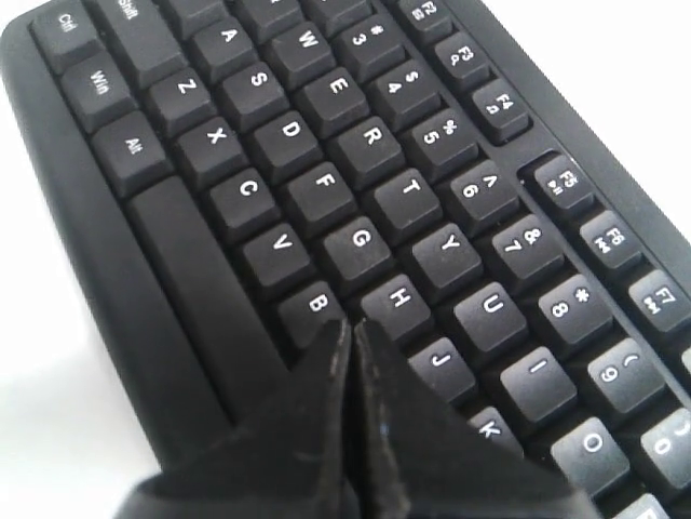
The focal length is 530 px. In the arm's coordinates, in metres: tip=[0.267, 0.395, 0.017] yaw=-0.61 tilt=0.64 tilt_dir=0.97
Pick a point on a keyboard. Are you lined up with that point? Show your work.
Keyboard: pixel (267, 170)
Where the gripper would land if it went straight down: (350, 387)
Offset right in the picture ~ -0.023 m
Offset up in the picture ~ 0.058 m
Picture right, in the arm's axes = (cos(yaw), sin(yaw)) = (cos(-0.61), sin(-0.61)) = (0.820, -0.573)
Picture up, in the arm's axes = (-sin(yaw), cos(yaw)) = (0.573, 0.820)
Move = offset right * picture right + offset up * picture up = -0.023 * (0.820, -0.573) + 0.058 * (0.573, 0.820) = (0.014, 0.061) m
Goal = tip + move = (0.267, 0.395) + (0.014, 0.061) = (0.281, 0.456) m
Length of the move = sqrt(0.014**2 + 0.061**2) = 0.063 m
Lined up (within 0.02 m)? 0.063 >= 0.02, so no
